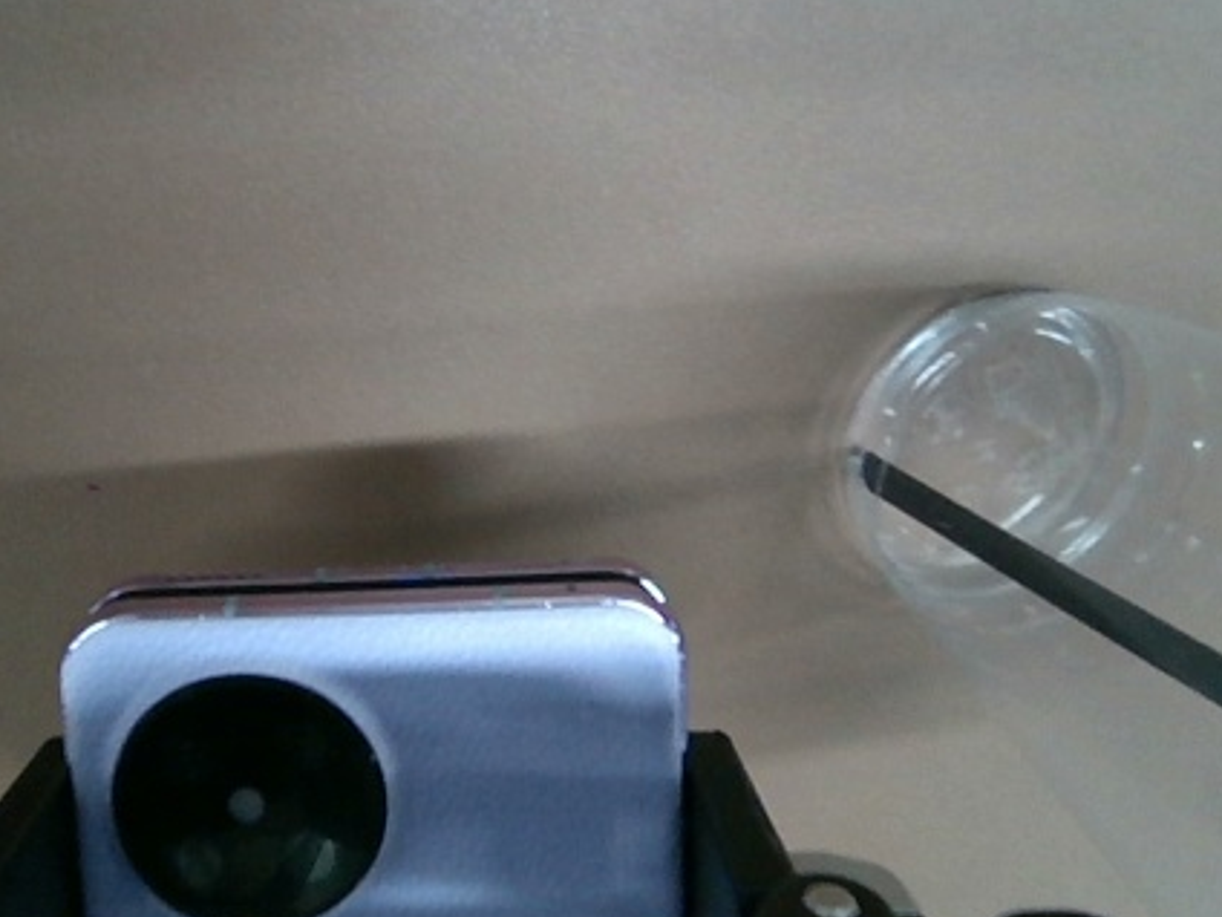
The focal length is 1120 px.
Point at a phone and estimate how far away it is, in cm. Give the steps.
Location: (367, 777)
Edge pixels: (79, 805), (681, 805)
Apparent span = 681 - 79 = 602 px
Physical span: about 7.1 cm
Distance = focal length * physical span / apparent span = 1120 * 7.1 / 602 = 13.2 cm
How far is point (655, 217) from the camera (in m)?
0.179
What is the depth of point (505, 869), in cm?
13.0
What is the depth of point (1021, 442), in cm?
21.0
